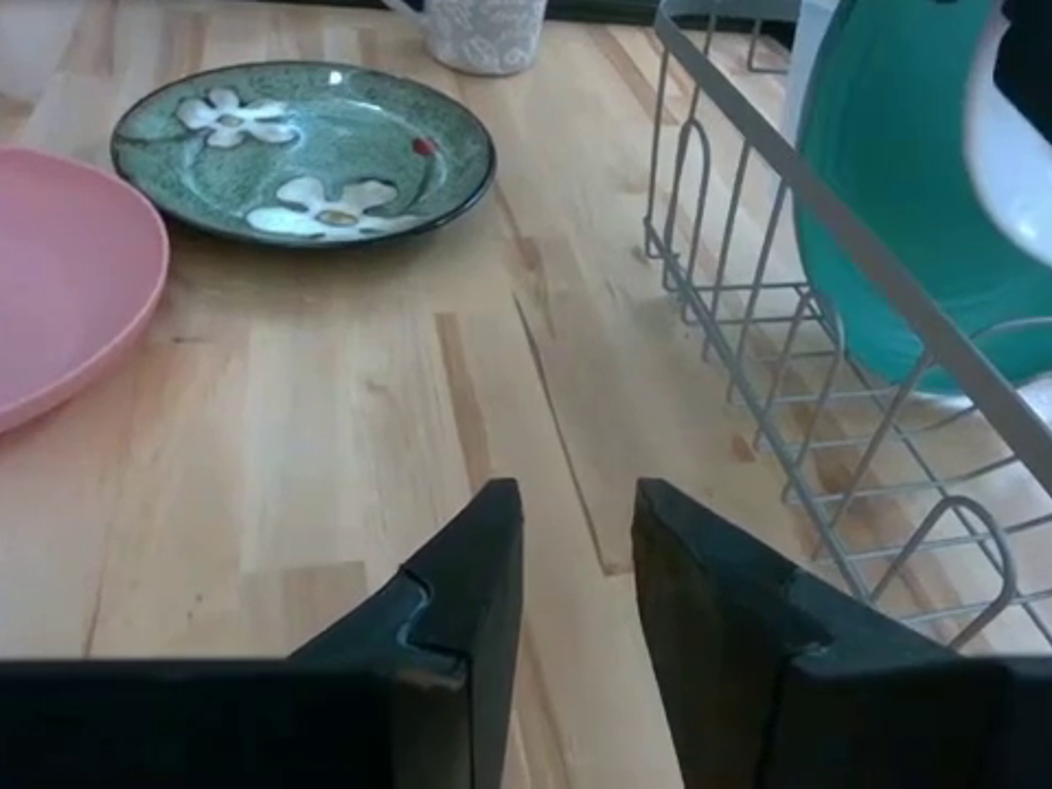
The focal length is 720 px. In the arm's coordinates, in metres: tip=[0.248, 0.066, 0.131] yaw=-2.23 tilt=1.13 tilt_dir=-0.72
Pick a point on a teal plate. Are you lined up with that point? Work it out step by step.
Teal plate: at (884, 123)
Going straight down, the gripper lands at: (513, 787)
Error right in the picture: about 0.128 m
Error up in the picture: about 0.203 m
Picture right, in the arm's axes = (cos(yaw), sin(yaw)) = (cos(-2.23), sin(-2.23)) = (-0.612, -0.790)
Picture up, in the arm's axes = (-sin(yaw), cos(yaw)) = (0.790, -0.612)
Move = error right * picture right + error up * picture up = 0.128 * (-0.612, -0.790) + 0.203 * (0.790, -0.612) = (0.082, -0.225) m
Goal = tip + move = (0.248, 0.066) + (0.082, -0.225) = (0.330, -0.159) m
Length of the move = sqrt(0.082^2 + (-0.225)^2) = 0.239 m
Lined up (within 0.02 m)? 0.239 >= 0.02, so no
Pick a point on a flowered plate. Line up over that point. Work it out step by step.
Flowered plate: at (296, 154)
Going straight down, the gripper lands at: (513, 787)
Error right in the picture: about -0.138 m
Error up in the picture: about 0.337 m
Picture right, in the arm's axes = (cos(yaw), sin(yaw)) = (cos(-2.23), sin(-2.23)) = (-0.612, -0.790)
Picture up, in the arm's axes = (-sin(yaw), cos(yaw)) = (0.790, -0.612)
Move = error right * picture right + error up * picture up = -0.138 * (-0.612, -0.790) + 0.337 * (0.790, -0.612) = (0.351, -0.097) m
Goal = tip + move = (0.248, 0.066) + (0.351, -0.097) = (0.599, -0.031) m
Length of the move = sqrt(0.351^2 + (-0.097)^2) = 0.364 m
Already lined up (within 0.02 m)? 0.364 >= 0.02, so no
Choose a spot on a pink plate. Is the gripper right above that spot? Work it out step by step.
Pink plate: at (3, 248)
Going straight down, the gripper lands at: (513, 787)
Error right in the picture: about -0.251 m
Error up in the picture: about 0.223 m
Picture right, in the arm's axes = (cos(yaw), sin(yaw)) = (cos(-2.23), sin(-2.23)) = (-0.612, -0.790)
Picture up, in the arm's axes = (-sin(yaw), cos(yaw)) = (0.790, -0.612)
Move = error right * picture right + error up * picture up = -0.251 * (-0.612, -0.790) + 0.223 * (0.790, -0.612) = (0.330, 0.062) m
Goal = tip + move = (0.248, 0.066) + (0.330, 0.062) = (0.578, 0.128) m
Length of the move = sqrt(0.330^2 + 0.062^2) = 0.336 m
Lined up (within 0.02 m)? 0.336 >= 0.02, so no
